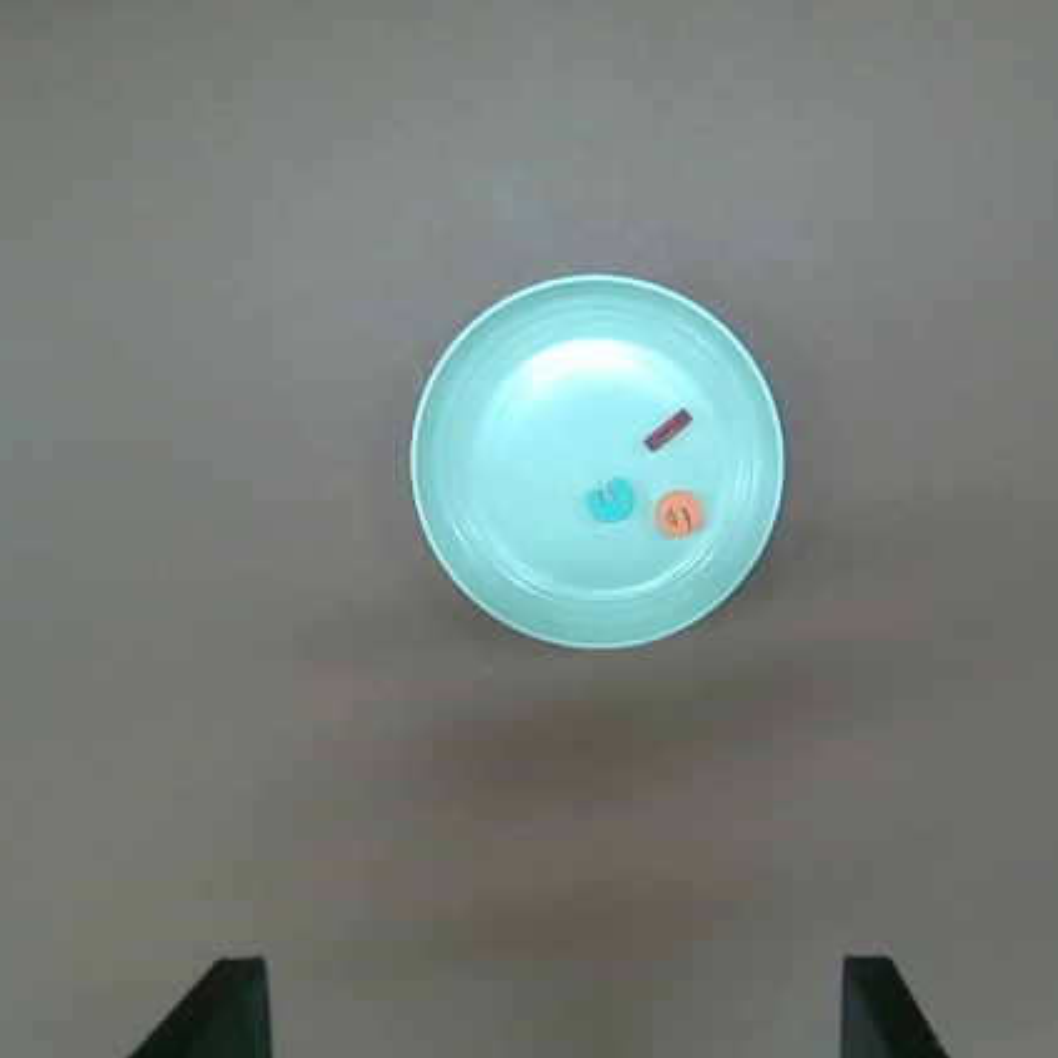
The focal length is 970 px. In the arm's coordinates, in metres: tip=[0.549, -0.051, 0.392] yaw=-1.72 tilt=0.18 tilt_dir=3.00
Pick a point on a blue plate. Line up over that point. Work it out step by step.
Blue plate: at (589, 536)
Spot straight below the gripper: (600, 538)
Gap right in the image ~ -0.007 m
Gap up in the image ~ 0.001 m
Image right, in the arm's axes = (cos(yaw), sin(yaw)) = (cos(-1.72), sin(-1.72)) = (-0.149, -0.989)
Image up, in the arm's axes = (-sin(yaw), cos(yaw)) = (0.989, -0.149)
Move = gap right * image right + gap up * image up = -0.007 * (-0.149, -0.989) + 0.001 * (0.989, -0.149) = (0.002, 0.007) m
New position = tip + move = (0.549, -0.051) + (0.002, 0.007) = (0.551, -0.044) m
Distance to move = sqrt(0.002**2 + 0.007**2) = 0.007 m
Lined up already (within 0.02 m)? 0.007 < 0.02, so yes
